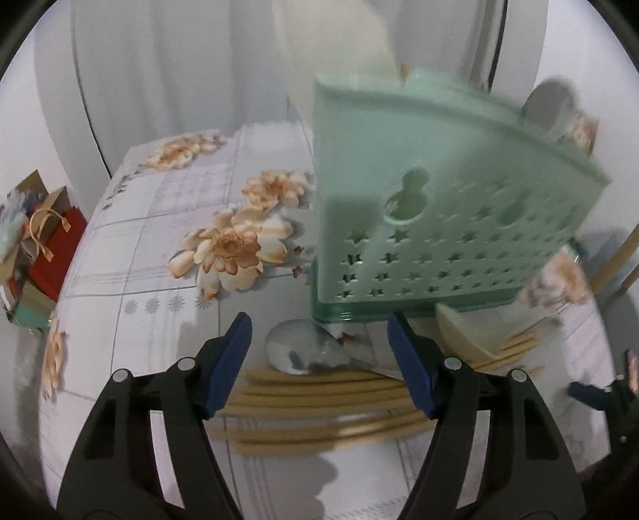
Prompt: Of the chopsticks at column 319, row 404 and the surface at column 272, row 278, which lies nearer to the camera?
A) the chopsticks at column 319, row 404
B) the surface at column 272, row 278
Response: A

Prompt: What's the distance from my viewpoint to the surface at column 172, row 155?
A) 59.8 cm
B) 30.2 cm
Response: B

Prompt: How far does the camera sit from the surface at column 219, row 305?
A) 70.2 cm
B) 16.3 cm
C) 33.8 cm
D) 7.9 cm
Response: B

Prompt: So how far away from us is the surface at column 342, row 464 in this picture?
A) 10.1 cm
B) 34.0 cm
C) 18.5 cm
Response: A

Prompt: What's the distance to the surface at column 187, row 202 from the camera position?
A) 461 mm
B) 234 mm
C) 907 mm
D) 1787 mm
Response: B

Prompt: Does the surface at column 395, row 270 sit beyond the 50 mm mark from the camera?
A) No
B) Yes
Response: B

